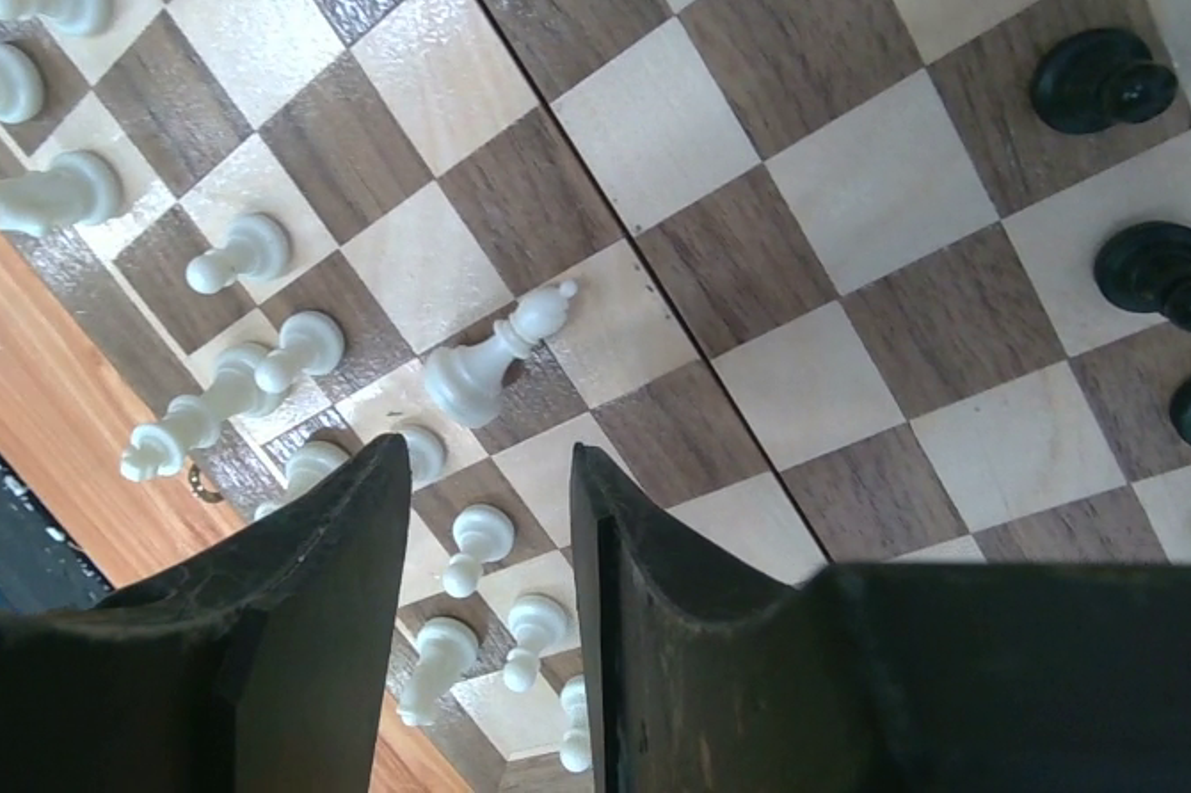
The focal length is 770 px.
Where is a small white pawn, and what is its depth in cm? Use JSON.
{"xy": [448, 640], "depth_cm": 21.3}
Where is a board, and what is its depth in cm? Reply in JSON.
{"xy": [720, 130], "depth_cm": 14.0}
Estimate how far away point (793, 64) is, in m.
0.13
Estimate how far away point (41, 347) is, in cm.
25.1
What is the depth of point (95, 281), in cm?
19.9
